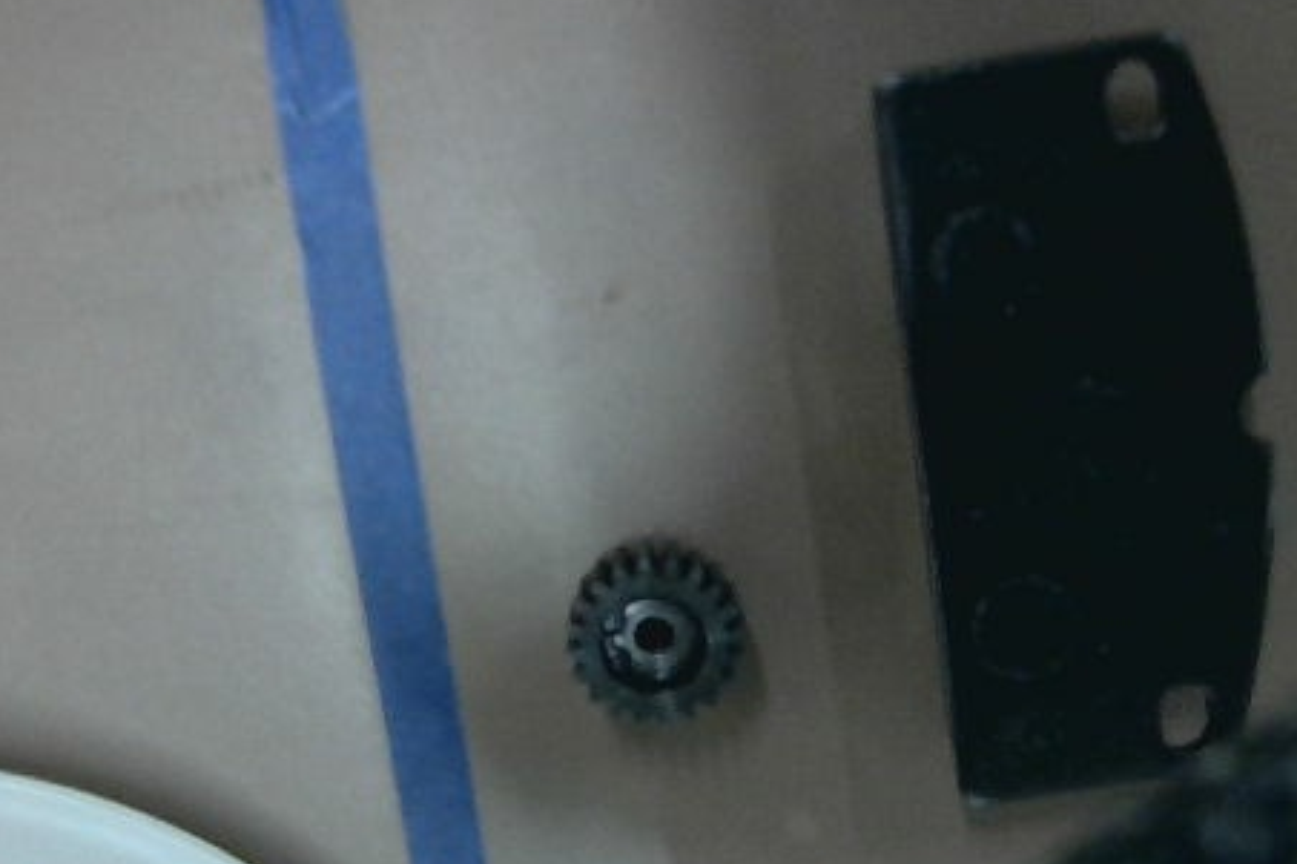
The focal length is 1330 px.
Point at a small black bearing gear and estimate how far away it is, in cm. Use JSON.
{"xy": [655, 615], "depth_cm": 16.3}
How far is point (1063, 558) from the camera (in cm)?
16.0
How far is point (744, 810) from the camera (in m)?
0.178
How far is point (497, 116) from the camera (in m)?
0.157
